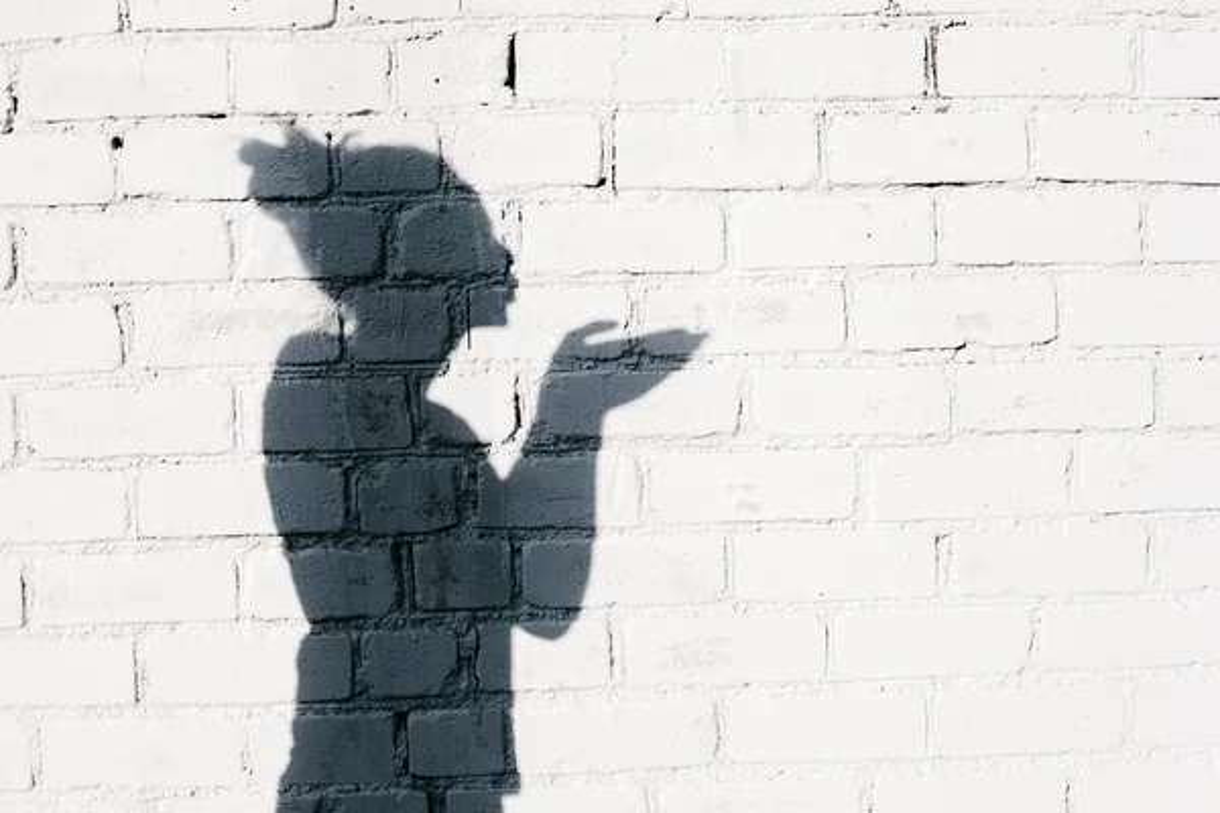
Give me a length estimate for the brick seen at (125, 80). Approximately 0.8 feet.
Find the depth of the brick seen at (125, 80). Approximately 6.7 feet.
